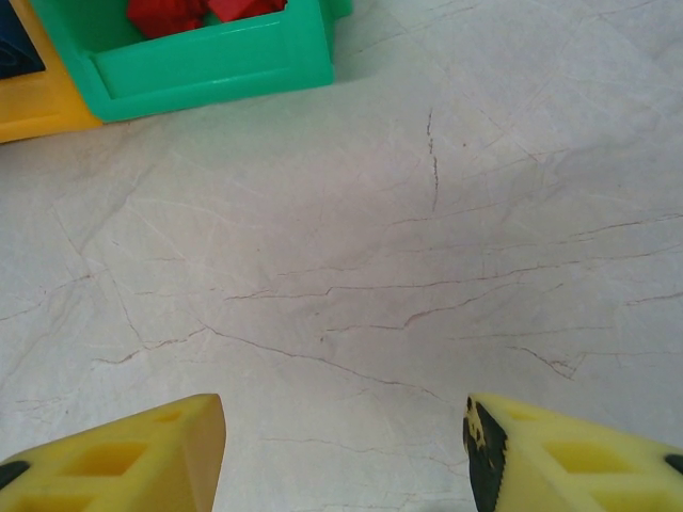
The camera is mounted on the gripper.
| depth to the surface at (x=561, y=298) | 15 cm |
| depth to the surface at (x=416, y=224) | 17 cm |
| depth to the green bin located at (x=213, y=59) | 17 cm |
